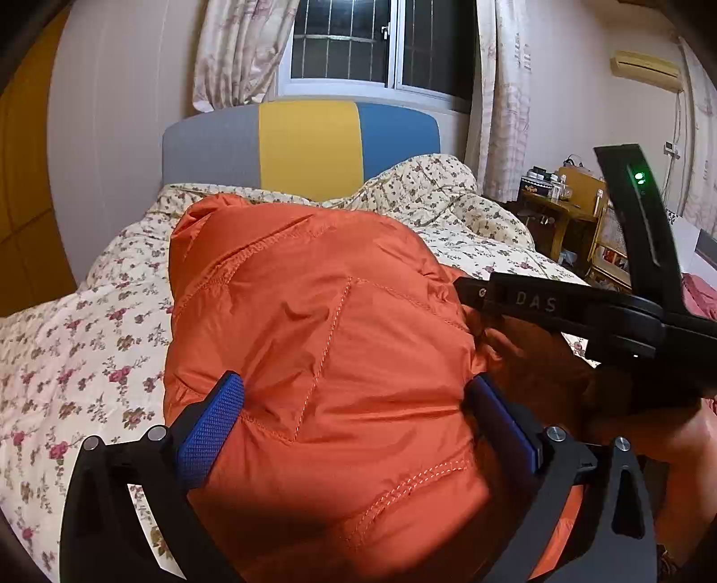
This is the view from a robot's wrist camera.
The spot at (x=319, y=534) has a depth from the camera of 68mm.
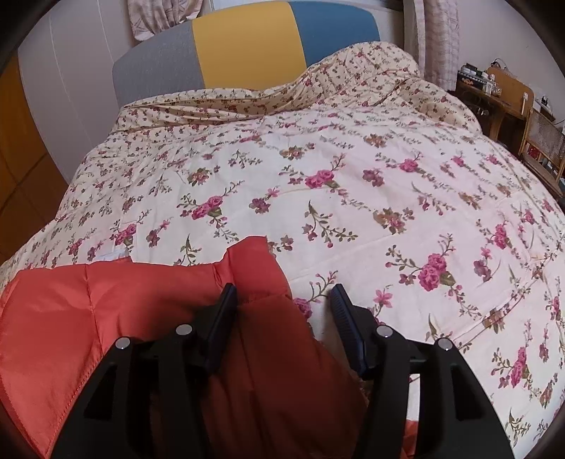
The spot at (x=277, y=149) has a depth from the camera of 224mm.
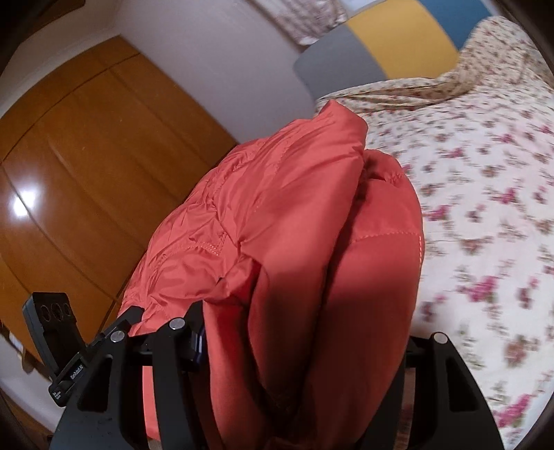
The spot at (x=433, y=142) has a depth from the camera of 256mm.
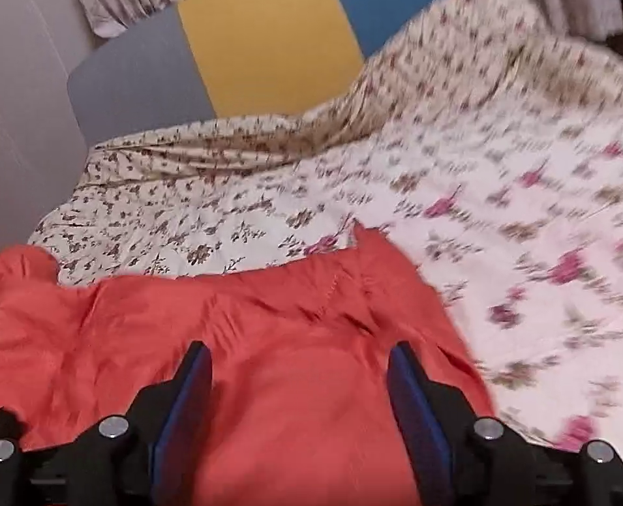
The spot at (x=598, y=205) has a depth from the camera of 242mm.
